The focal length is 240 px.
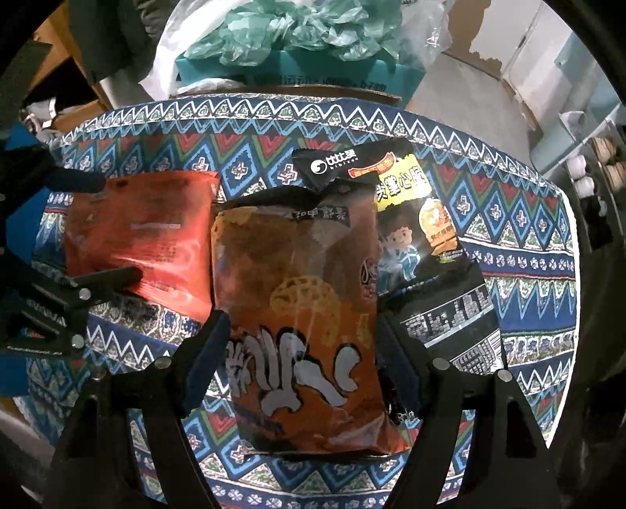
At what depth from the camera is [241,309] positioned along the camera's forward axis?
10.5 cm

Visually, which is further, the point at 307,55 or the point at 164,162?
the point at 307,55

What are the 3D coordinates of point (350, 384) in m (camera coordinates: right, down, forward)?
(0.019, 0.053, 0.086)

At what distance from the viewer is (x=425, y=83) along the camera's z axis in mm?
738

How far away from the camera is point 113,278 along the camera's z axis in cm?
10.9

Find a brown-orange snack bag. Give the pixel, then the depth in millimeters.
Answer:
(301, 313), 92 millimeters

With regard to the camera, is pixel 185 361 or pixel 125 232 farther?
pixel 125 232

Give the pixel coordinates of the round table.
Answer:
(520, 219)

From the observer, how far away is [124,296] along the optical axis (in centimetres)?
14.4

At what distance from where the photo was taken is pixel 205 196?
0.498 ft

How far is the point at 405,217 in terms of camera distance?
0.439ft

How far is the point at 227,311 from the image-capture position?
0.360 ft

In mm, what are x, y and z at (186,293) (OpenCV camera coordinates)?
(-71, 25, 133)

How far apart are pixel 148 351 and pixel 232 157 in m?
0.156

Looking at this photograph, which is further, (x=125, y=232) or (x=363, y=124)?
(x=363, y=124)

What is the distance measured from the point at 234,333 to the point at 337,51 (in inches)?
11.07

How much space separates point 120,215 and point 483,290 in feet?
0.825

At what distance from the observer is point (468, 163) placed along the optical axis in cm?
15.8

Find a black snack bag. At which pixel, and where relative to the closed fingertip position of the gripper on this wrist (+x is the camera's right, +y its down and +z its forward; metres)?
(426, 250), offset (0.074, -0.038, 0.005)

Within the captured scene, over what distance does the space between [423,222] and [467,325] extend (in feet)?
0.232
